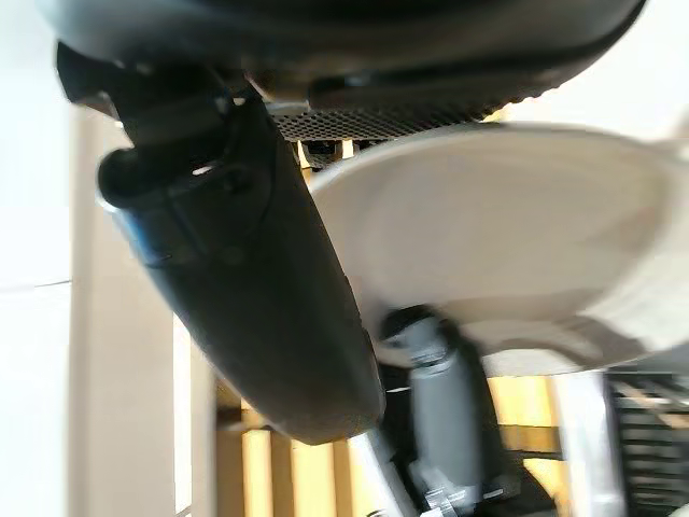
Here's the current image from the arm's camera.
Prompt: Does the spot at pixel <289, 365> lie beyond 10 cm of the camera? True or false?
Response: False.

